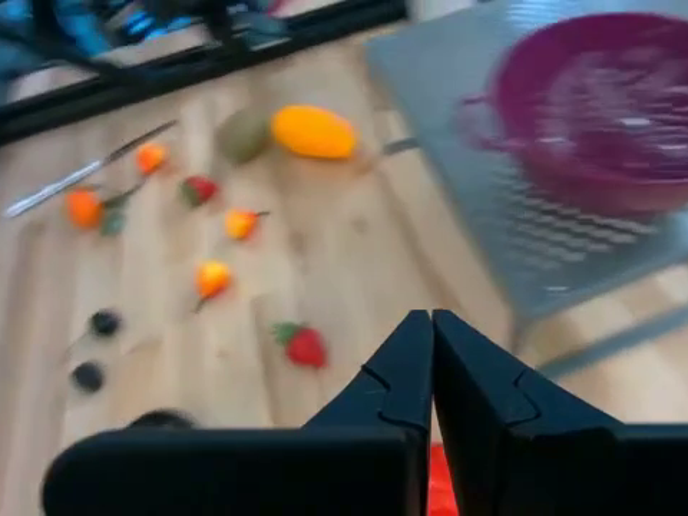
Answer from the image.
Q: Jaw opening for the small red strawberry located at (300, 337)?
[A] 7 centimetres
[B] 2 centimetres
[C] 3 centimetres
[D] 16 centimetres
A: [C] 3 centimetres
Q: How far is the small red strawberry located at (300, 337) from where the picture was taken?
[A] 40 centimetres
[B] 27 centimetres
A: [A] 40 centimetres
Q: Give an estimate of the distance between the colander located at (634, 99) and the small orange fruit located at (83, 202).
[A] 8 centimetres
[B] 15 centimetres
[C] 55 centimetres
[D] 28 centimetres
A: [C] 55 centimetres
